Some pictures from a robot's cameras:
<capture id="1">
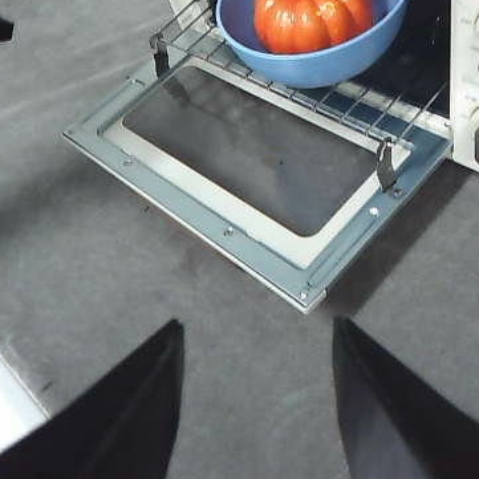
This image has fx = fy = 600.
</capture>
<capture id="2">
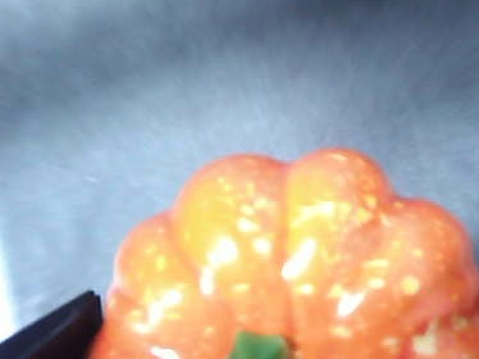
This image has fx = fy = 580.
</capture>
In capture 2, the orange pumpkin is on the right.
